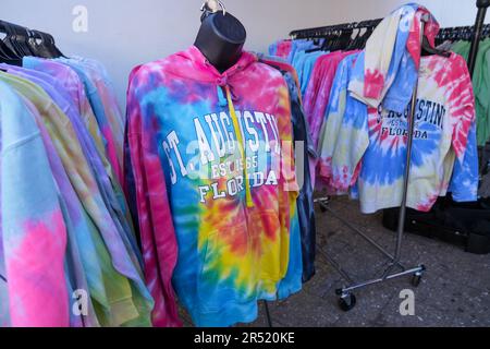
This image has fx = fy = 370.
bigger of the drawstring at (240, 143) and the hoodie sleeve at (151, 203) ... The hoodie sleeve.
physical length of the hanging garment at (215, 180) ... 74.4 cm.
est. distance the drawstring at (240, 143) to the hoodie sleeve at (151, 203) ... 27.5 cm.
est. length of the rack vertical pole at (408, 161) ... 102.1 cm.
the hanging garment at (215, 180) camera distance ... 96.3 cm.
